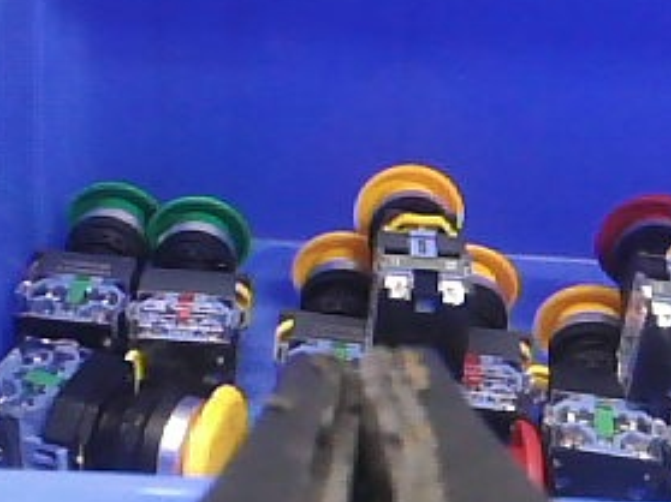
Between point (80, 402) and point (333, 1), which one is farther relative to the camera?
point (333, 1)

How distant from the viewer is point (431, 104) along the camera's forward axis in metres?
0.449

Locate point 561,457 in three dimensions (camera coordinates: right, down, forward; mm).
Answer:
(68, 62, 362)

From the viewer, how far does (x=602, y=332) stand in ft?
1.315

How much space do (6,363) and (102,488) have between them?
23.3 cm

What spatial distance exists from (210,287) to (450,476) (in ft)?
1.027

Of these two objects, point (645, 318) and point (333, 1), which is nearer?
point (645, 318)

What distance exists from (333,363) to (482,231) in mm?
368

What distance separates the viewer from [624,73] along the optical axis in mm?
440

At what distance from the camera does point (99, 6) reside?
43.0 cm

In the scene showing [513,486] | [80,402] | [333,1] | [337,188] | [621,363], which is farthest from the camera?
[337,188]

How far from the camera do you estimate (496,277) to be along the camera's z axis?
1.409 ft

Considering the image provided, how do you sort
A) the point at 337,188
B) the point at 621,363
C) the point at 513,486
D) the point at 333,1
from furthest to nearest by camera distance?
the point at 337,188 → the point at 333,1 → the point at 621,363 → the point at 513,486

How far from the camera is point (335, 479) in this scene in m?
0.101

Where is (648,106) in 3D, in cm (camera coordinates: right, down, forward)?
(12.0, -5.5, 44.7)

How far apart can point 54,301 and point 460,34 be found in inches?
6.86

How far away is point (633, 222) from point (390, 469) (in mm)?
327

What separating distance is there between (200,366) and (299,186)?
4.29 inches

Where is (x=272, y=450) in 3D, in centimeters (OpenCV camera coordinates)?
(-0.5, 1.7, 10.3)

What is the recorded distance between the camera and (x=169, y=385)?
1.260 feet

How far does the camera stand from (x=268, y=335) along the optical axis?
0.433 m

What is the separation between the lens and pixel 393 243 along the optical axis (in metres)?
0.376

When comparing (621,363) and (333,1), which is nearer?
(621,363)
